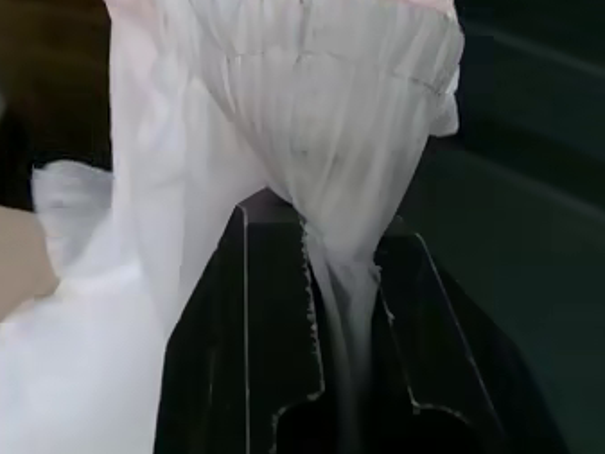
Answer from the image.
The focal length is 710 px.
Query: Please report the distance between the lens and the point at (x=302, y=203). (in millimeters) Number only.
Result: 75
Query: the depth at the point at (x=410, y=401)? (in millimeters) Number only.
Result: 63
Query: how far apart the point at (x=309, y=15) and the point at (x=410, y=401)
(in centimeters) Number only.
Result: 3.7
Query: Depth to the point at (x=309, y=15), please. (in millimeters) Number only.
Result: 69
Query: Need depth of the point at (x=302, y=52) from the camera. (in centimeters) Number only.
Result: 7.0
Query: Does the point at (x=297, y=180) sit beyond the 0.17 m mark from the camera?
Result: no
